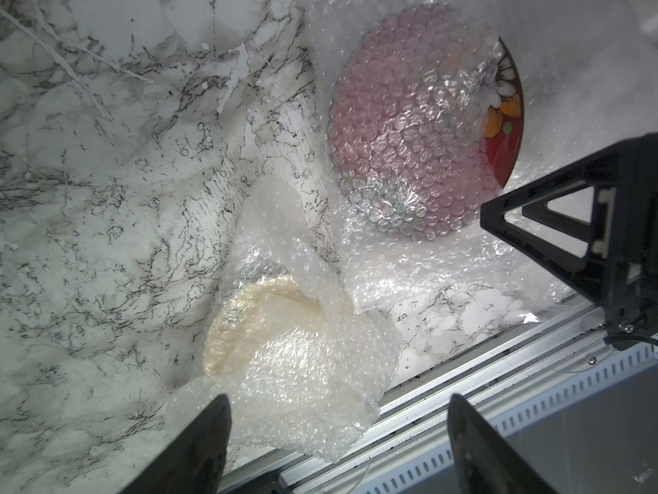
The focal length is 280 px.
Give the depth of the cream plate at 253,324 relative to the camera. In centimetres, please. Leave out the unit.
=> 23.0
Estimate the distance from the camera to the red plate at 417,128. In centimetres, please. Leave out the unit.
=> 21.0
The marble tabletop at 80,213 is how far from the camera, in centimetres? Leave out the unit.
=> 21.5
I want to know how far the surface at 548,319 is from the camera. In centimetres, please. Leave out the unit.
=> 29.8
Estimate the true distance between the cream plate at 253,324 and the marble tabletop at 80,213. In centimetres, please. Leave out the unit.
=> 15.5
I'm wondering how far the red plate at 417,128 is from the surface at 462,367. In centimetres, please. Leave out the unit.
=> 24.0
